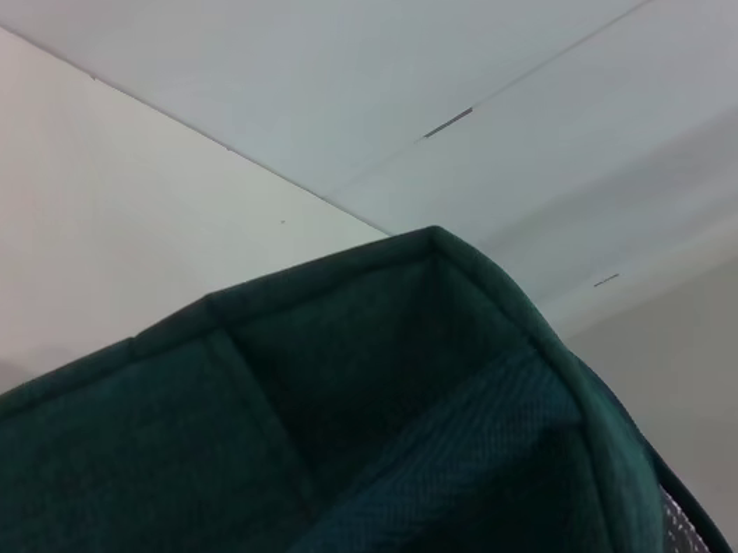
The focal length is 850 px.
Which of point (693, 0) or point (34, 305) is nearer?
point (34, 305)

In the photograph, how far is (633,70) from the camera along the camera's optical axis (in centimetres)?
68.0

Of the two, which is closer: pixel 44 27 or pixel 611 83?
pixel 44 27

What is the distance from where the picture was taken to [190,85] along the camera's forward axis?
0.51 m

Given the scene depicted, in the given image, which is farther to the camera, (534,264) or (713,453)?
(713,453)

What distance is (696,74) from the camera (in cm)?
73.0

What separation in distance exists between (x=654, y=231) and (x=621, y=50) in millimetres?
547

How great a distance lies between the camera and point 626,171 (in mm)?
887

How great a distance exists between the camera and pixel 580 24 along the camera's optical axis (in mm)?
589

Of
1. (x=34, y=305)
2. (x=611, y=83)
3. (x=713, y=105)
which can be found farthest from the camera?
(x=713, y=105)

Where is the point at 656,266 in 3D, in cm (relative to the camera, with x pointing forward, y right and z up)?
(133.5, 44.8, 1.7)

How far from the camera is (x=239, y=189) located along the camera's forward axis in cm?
58.6

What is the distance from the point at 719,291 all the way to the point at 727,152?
0.67 meters

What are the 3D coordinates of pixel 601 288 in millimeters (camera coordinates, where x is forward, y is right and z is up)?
(1349, 368, -19)

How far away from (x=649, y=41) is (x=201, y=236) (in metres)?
0.37

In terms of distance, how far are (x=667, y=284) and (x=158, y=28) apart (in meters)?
1.22

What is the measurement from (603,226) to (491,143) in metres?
0.38

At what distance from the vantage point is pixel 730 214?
1.20 metres

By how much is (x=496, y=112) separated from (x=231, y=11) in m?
0.27

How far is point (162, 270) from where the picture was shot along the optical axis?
45.2 centimetres

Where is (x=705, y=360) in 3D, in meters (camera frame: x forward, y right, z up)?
(1.563, 0.612, -0.154)

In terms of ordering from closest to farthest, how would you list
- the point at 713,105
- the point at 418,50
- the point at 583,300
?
1. the point at 418,50
2. the point at 713,105
3. the point at 583,300

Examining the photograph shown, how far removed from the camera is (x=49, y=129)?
1.384 feet
